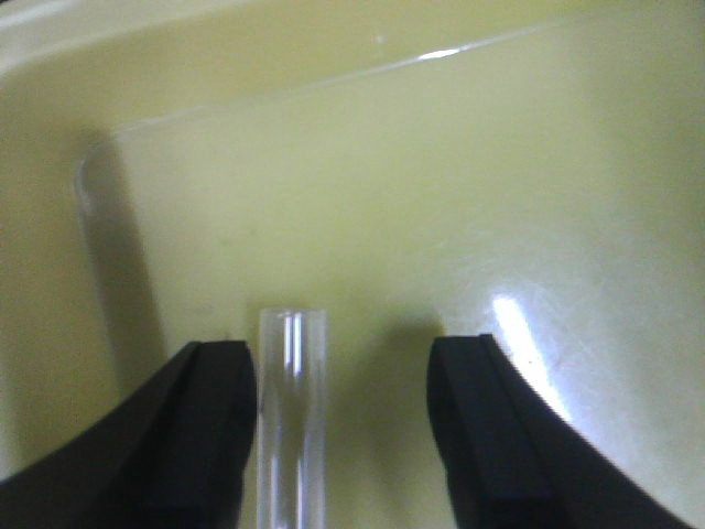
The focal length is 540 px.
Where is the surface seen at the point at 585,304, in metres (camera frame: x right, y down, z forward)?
(0.067, 0.017, 0.151)

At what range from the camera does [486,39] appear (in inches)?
6.34

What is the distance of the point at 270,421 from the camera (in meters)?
0.14

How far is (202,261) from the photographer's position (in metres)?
0.15

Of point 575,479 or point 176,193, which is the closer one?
point 575,479

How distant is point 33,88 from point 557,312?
14.6cm

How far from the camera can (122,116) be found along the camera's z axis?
0.499ft

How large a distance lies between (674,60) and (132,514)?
0.576ft

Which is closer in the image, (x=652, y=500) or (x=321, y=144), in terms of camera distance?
(x=652, y=500)

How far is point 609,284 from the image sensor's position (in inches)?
5.97

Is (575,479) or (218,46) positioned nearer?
(575,479)

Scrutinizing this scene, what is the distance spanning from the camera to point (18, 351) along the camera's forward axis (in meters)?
0.12

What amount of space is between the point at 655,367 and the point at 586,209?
0.152 feet

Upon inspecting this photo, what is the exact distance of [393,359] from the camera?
0.15 meters

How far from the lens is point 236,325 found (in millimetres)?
153

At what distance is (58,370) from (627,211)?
15.3 cm

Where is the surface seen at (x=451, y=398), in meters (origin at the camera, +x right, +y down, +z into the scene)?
(0.019, 0.027, 0.095)

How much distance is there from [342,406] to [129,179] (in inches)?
3.42

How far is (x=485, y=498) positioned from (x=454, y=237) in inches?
3.68

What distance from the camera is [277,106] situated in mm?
159

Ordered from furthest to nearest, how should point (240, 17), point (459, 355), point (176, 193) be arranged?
point (176, 193)
point (240, 17)
point (459, 355)

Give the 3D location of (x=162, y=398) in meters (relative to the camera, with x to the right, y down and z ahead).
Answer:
(-0.028, 0.025, 0.087)

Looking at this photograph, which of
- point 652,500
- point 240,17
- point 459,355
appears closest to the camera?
point 652,500
